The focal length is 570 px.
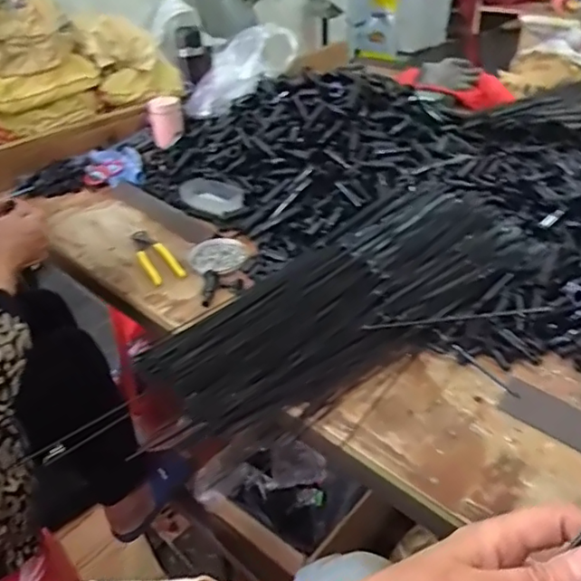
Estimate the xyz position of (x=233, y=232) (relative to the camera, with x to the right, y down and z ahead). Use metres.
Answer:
(-0.097, -0.098, 0.965)

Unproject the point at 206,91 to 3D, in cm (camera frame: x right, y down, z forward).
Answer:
(-18.6, -44.1, 127.1)

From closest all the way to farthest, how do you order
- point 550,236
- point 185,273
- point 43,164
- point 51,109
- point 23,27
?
point 550,236 < point 185,273 < point 43,164 < point 23,27 < point 51,109

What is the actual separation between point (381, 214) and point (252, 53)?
0.58m

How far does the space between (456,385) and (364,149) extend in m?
0.51

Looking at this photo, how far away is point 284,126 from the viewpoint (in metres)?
1.08

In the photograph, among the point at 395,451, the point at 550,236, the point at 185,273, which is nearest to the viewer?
the point at 395,451

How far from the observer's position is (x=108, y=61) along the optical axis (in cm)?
215.5

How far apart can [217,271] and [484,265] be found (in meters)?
0.39

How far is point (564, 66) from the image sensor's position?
2018 mm

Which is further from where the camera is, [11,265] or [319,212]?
[319,212]

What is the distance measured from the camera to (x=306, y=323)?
701 mm

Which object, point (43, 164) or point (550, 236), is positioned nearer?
point (550, 236)

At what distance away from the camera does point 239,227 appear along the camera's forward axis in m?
0.97

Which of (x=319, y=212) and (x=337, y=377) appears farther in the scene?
(x=319, y=212)

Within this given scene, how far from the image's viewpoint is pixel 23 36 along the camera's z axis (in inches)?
76.02

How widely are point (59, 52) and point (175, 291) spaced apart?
160.1cm

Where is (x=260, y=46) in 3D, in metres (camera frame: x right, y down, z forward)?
(-0.065, -0.526, 1.234)

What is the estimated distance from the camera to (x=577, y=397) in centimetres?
64.1

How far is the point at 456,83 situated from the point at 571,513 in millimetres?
1289

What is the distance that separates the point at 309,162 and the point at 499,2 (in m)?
1.83

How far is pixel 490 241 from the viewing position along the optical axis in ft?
2.53

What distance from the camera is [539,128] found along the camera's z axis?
1.07m
